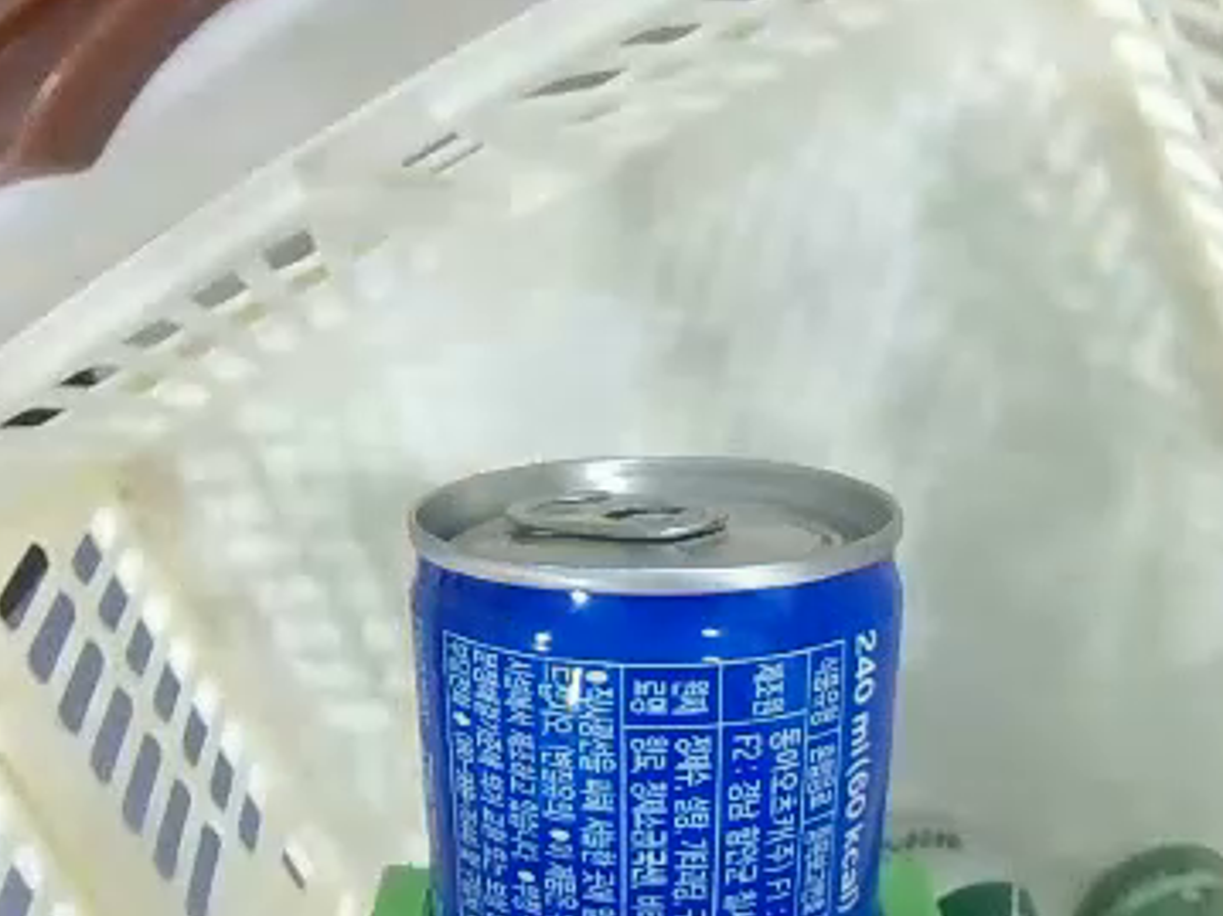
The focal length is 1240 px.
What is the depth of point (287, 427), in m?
0.267
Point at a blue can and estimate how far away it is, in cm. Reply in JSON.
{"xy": [659, 900], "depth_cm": 10.9}
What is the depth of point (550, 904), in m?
0.112
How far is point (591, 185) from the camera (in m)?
0.242
